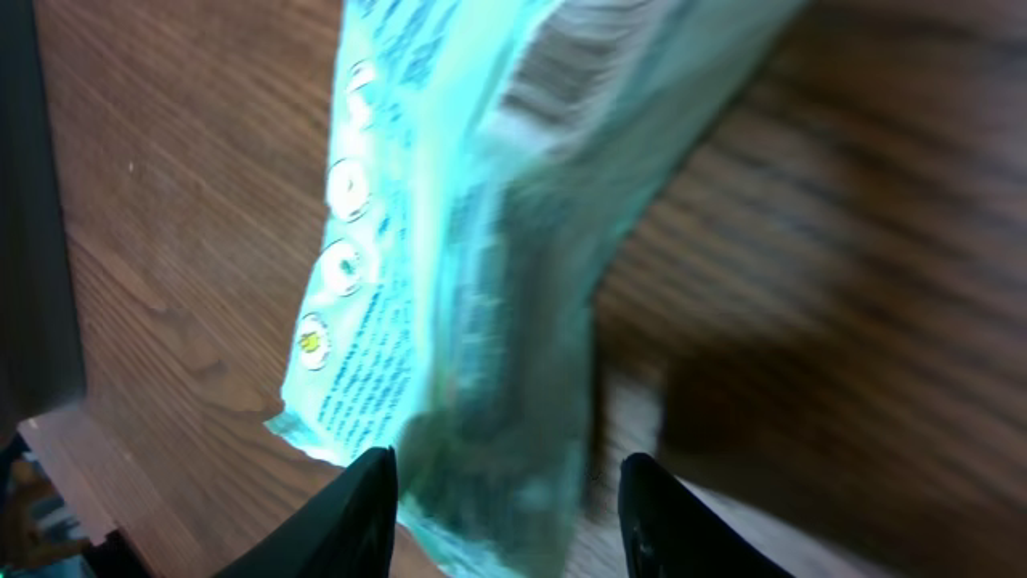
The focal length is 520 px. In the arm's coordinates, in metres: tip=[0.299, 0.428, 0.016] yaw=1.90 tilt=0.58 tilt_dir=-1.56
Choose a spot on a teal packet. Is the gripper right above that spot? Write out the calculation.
Teal packet: at (525, 106)
Spot straight below the gripper: (507, 477)
Gap right in the image ≈ 0.008 m
Gap up in the image ≈ 0.063 m
Image right, in the arm's axes = (cos(yaw), sin(yaw)) = (cos(1.90), sin(1.90)) = (-0.323, 0.946)
Image up, in the arm's axes = (-sin(yaw), cos(yaw)) = (-0.946, -0.323)
Move = gap right · image right + gap up · image up = 0.008 · (-0.323, 0.946) + 0.063 · (-0.946, -0.323) = (-0.062, -0.013) m
New position = tip + move = (0.299, 0.428) + (-0.062, -0.013) = (0.237, 0.415) m
Length of the move = √((-0.062)² + (-0.013)²) = 0.063 m
Lined up (within 0.02 m)? 0.063 ≥ 0.02, so no
